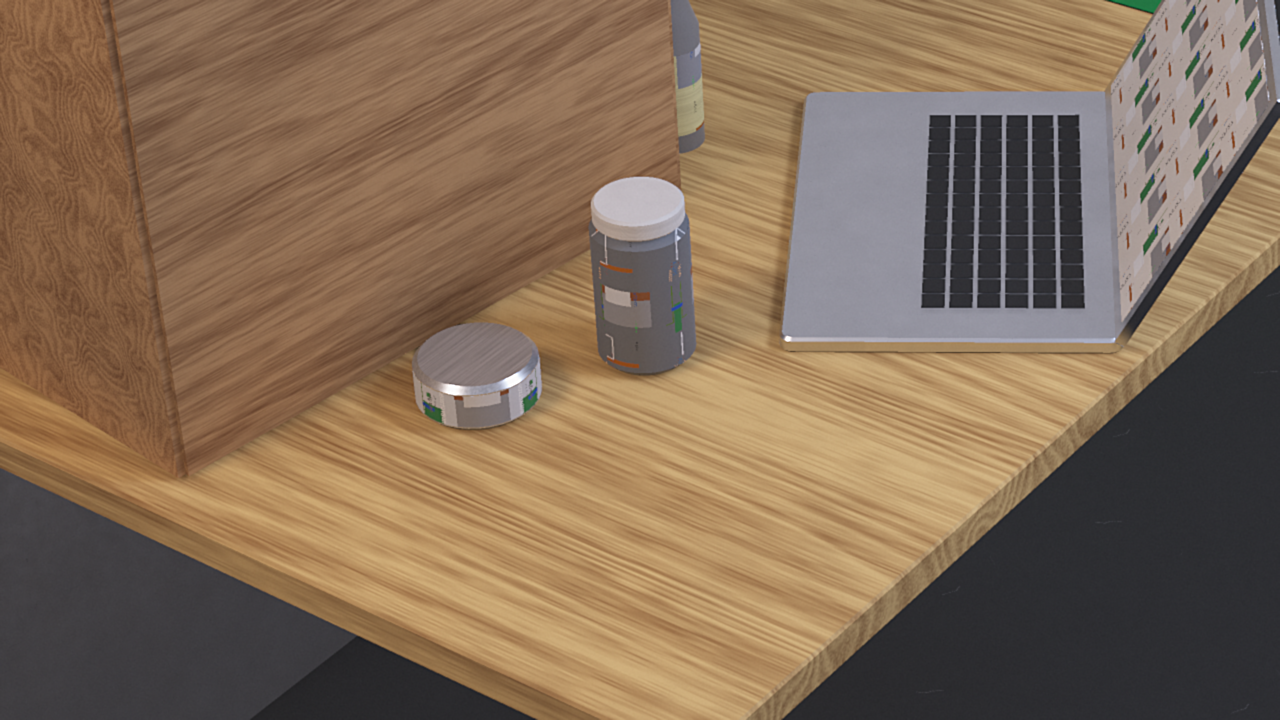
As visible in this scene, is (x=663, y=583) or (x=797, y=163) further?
(x=797, y=163)

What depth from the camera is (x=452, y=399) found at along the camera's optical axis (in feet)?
7.285

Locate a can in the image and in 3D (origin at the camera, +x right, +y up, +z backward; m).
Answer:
(476, 376), at (-0.108, -0.011, -2.226)

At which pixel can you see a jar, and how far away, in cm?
(642, 276), 222.8 cm

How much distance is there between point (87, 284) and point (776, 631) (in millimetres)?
508

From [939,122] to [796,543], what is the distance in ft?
1.677

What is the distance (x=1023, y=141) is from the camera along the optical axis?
2.483m

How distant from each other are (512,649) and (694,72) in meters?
0.607

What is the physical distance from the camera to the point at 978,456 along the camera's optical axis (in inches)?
85.80

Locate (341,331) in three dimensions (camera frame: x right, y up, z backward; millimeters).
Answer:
(-200, 19, -2260)

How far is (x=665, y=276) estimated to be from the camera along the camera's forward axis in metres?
2.232

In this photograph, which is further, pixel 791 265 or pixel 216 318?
pixel 791 265

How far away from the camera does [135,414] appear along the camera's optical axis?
221.1cm

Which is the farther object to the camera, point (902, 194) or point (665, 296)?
point (902, 194)

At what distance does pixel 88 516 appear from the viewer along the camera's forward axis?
10.252ft

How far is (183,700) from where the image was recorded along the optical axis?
3323 mm

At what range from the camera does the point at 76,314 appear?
221.0cm

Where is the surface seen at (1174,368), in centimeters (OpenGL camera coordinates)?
(61.0, -1.0, -384.8)

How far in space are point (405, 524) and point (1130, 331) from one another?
1.654ft
